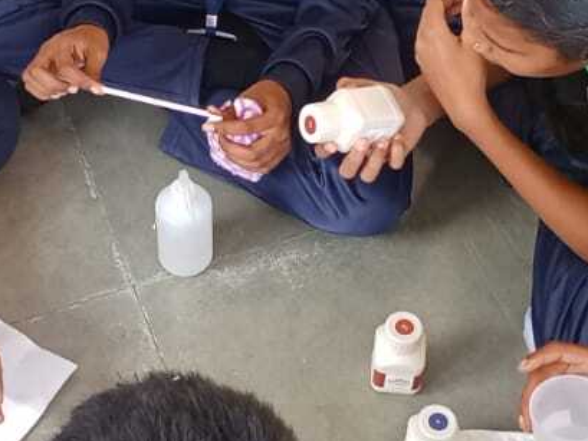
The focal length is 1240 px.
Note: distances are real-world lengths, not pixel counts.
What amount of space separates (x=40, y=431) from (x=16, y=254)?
31 centimetres

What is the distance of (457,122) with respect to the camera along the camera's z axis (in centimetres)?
173

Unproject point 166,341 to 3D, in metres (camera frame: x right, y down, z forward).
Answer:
(-0.19, 0.18, 1.82)

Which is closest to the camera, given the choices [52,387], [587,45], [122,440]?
[122,440]

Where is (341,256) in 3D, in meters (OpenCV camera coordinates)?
(0.07, 0.06, 1.92)

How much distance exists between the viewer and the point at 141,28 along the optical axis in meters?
1.94

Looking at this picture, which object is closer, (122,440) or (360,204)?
(122,440)

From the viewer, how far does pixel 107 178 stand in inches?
78.0

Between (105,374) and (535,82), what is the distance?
78 centimetres

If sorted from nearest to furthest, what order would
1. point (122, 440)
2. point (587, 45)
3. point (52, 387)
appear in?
point (122, 440) < point (587, 45) < point (52, 387)

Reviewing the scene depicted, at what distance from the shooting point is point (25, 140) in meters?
2.02

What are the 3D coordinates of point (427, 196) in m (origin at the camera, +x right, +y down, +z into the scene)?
(0.22, -0.04, 2.00)

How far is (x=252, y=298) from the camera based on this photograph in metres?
1.87

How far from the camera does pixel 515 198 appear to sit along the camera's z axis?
200 cm

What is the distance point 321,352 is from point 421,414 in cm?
23

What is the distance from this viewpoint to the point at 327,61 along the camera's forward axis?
190cm

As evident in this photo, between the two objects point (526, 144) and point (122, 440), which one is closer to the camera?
point (122, 440)

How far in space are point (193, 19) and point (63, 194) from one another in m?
0.36

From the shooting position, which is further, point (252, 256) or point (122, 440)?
point (252, 256)

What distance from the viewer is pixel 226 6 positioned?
6.53ft

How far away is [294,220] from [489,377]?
0.39 meters

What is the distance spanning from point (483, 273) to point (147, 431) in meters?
0.99

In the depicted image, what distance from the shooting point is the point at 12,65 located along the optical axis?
6.43 ft
